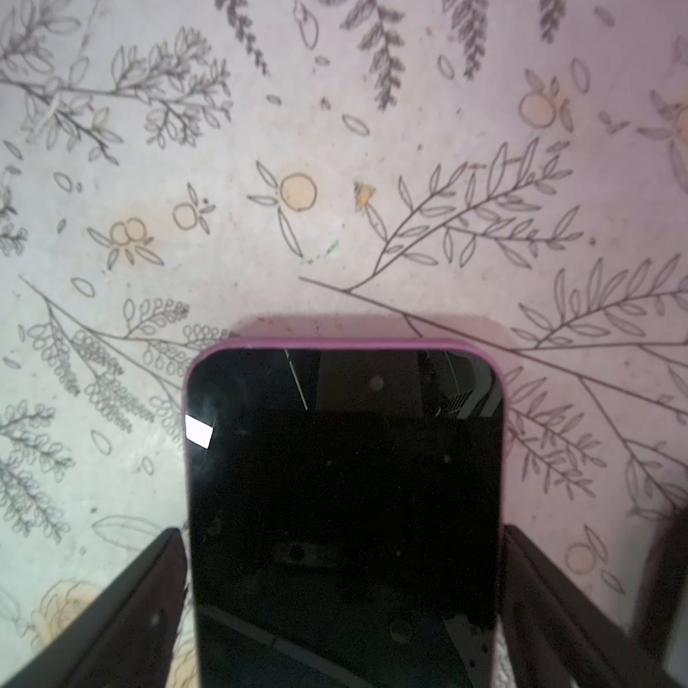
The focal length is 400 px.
From the wrist camera's point of view, how high or low is the pink-purple case located at (344, 460) relative to the gripper's aim?
Answer: 2.2 centimeters up
Estimate the camera's range to the pink-purple case located at (344, 460).
Answer: 9.0 centimeters
How far across, left or right, is the pink-purple case located at (344, 460) from the jaws?
Answer: 0.2 centimeters to the right
